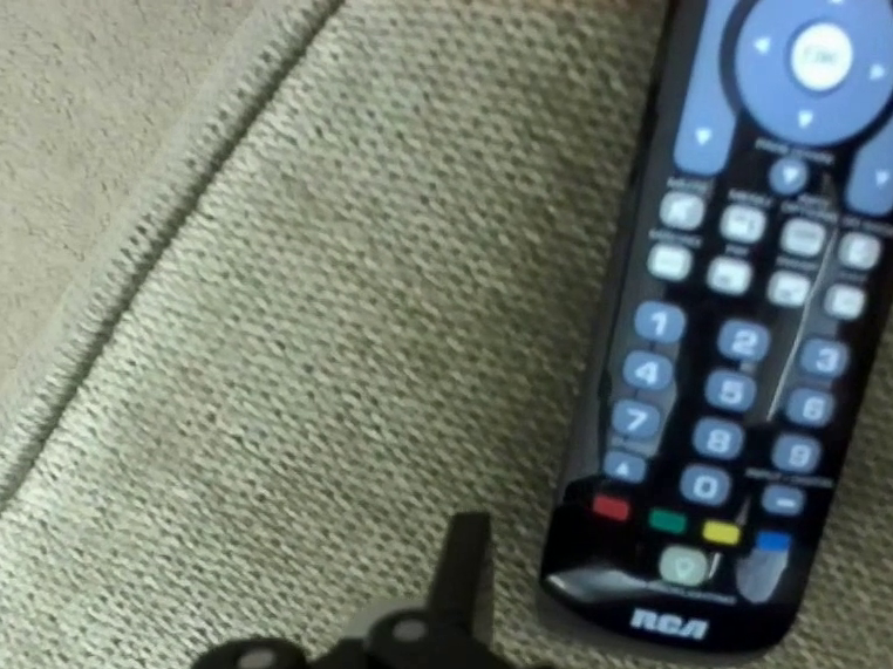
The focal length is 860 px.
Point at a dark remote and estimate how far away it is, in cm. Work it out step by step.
Pixel: (802, 91)
Endpoints: (610, 274), (875, 343)
Size in the image = √((875 - 610)² + (343 - 274)²) = 274 px
Actual size ≈ 4.8 cm
Depth = focal length · actual size / size in the image = 860 · 4.8 / 274 = 15.1 cm
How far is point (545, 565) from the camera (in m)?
0.168
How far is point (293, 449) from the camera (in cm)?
18.1
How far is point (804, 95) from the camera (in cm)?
14.3
